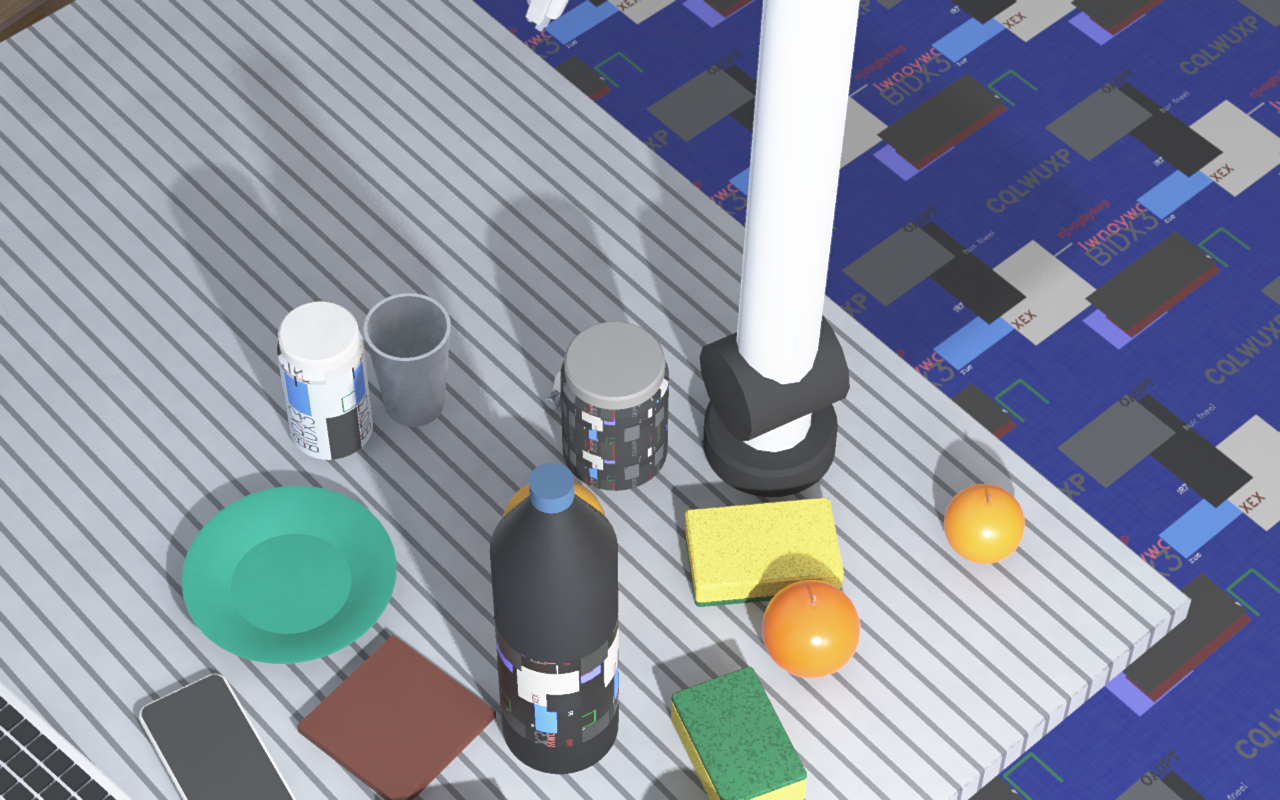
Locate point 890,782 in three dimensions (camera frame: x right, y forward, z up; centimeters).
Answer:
(18.6, 204.6, -28.3)

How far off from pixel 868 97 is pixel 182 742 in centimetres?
179.5

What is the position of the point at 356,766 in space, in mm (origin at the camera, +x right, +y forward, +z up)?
(-209, 2041, -271)

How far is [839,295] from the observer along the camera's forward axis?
339.8cm

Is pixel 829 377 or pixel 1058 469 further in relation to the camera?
pixel 1058 469

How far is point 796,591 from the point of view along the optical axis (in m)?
2.071

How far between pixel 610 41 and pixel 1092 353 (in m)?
0.788

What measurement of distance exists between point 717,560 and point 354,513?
289 mm

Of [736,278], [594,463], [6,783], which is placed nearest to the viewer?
[6,783]

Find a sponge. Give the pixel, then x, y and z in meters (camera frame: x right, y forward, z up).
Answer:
[760,549], at (0.093, 2.138, -0.116)

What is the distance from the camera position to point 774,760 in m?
2.016

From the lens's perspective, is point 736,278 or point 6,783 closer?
point 6,783

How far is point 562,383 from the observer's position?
2.143 metres

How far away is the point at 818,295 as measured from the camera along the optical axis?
2.048 metres

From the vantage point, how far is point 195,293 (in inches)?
91.70

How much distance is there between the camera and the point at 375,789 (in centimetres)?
203.5

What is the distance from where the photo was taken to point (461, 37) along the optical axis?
2514mm

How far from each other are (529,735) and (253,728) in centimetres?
21.4
